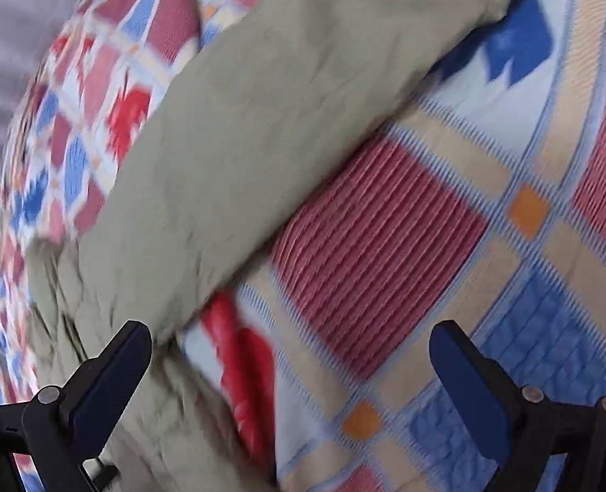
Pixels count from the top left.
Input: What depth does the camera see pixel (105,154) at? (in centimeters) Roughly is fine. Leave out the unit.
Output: 35
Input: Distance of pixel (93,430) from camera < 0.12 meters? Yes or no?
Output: yes
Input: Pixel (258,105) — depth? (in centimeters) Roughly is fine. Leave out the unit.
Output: 16
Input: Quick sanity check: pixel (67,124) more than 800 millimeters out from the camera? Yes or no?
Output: no
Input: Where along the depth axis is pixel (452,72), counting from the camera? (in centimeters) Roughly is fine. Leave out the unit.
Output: 14
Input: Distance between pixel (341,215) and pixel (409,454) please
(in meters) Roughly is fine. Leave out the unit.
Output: 0.12
